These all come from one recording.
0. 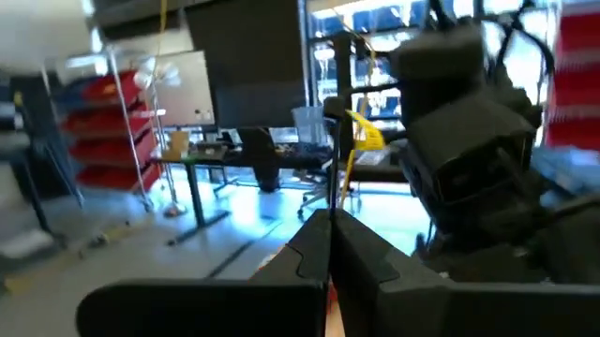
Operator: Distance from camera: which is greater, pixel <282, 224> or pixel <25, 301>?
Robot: Comparing pixel <282, 224> with pixel <25, 301>, the object at greater depth is pixel <282, 224>.
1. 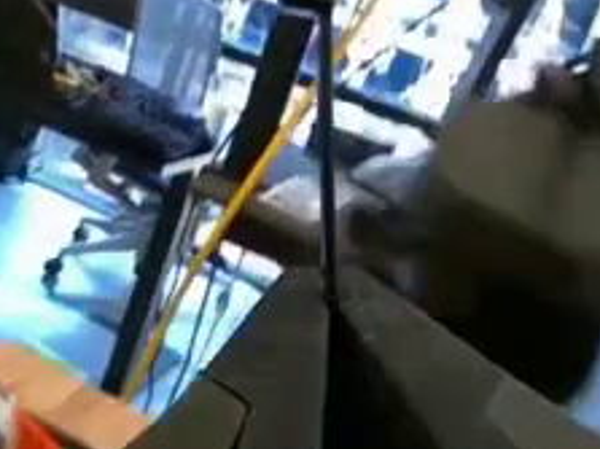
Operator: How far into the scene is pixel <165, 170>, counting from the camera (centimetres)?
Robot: Along the camera's viewing axis, pixel <165, 170> is 199 cm out.
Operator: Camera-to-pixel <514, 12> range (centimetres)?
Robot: The image puts pixel <514, 12> at a depth of 104 cm.
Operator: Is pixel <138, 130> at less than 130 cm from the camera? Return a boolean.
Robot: False
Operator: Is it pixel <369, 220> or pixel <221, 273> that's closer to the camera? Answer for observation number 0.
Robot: Between pixel <369, 220> and pixel <221, 273>, the one more in the foreground is pixel <221, 273>.
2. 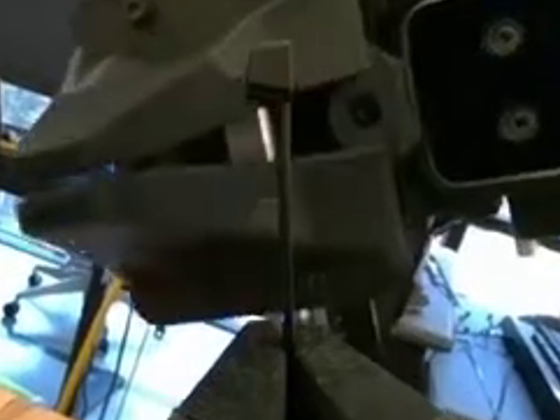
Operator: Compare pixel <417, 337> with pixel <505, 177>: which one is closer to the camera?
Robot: Out of pixel <417, 337> and pixel <505, 177>, closest to the camera is pixel <505, 177>.
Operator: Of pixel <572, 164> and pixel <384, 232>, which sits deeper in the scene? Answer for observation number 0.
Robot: From the camera's viewpoint, the farther of pixel <572, 164> and pixel <384, 232> is pixel <384, 232>.
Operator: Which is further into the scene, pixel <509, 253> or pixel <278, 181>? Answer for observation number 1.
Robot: Comparing pixel <509, 253> with pixel <278, 181>, the object at greater depth is pixel <278, 181>.
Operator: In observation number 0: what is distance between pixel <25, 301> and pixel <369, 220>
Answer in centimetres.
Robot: The real-world distance between pixel <25, 301> and pixel <369, 220> is approximately 276 cm.
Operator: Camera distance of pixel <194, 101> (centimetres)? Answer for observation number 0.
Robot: The distance between the lens and pixel <194, 101> is 364 cm.
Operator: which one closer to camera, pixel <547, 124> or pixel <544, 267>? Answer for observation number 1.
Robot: Between pixel <544, 267> and pixel <547, 124>, the nearer to the camera turns out to be pixel <544, 267>.
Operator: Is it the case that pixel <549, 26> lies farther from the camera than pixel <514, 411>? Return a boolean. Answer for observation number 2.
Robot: False
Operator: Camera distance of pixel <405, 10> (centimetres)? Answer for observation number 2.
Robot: Seen from the camera, pixel <405, 10> lies at a depth of 18 cm.
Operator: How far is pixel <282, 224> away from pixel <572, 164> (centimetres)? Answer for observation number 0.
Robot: The estimated distance from pixel <572, 164> to pixel <282, 224> is 248 cm.
